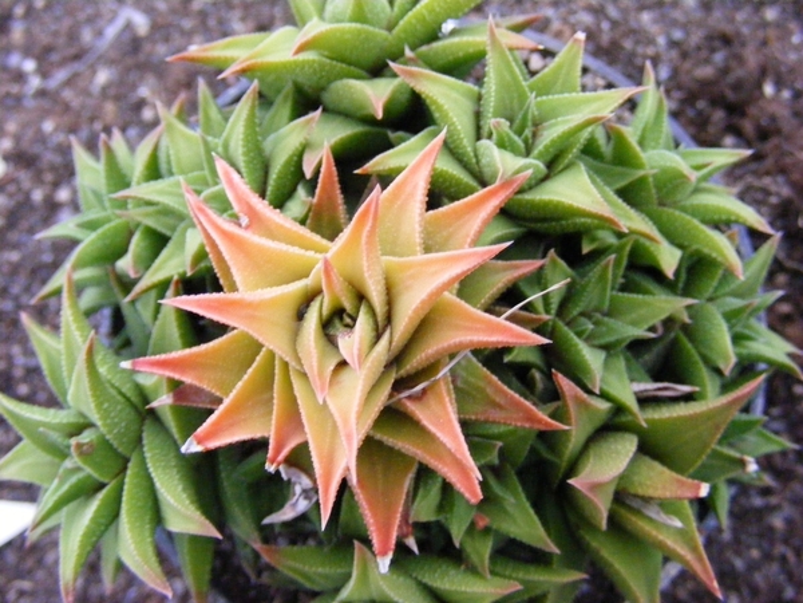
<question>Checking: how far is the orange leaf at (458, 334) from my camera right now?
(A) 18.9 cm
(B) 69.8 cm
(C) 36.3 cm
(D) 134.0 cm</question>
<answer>(A)</answer>
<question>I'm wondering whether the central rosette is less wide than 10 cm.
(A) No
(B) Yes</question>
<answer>(B)</answer>
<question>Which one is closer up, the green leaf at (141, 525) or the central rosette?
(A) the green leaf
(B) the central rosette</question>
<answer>(B)</answer>
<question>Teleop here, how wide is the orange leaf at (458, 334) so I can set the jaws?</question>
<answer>0.9 cm</answer>
